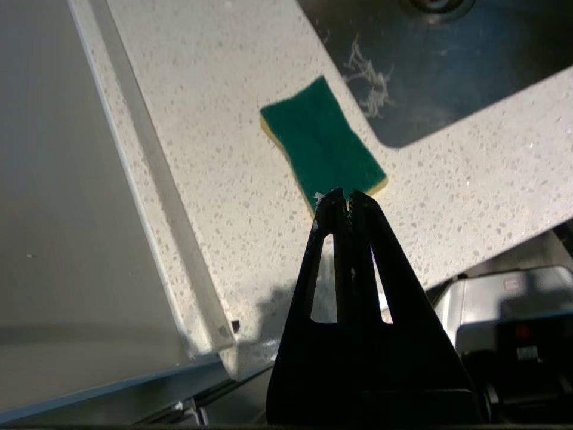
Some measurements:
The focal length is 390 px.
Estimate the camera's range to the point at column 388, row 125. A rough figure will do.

~52 cm

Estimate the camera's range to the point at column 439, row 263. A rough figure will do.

~25 cm

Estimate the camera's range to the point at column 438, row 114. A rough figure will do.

~50 cm

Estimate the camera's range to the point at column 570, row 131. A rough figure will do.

~26 cm

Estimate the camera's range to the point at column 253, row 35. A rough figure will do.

~33 cm

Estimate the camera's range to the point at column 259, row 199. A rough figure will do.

~28 cm

